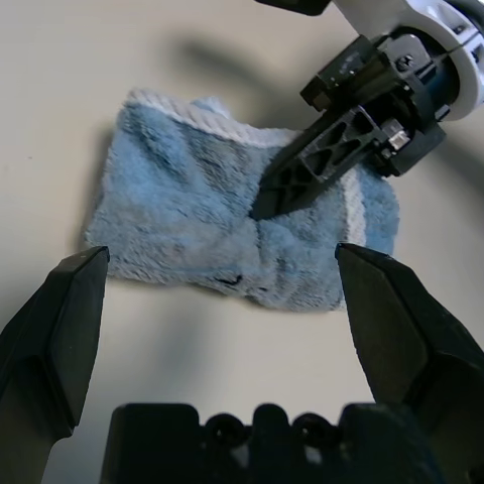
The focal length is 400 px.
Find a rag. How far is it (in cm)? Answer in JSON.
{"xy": [186, 166], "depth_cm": 20.7}
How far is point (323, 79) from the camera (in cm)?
21.8
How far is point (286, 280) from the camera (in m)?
0.22
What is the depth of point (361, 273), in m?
0.11
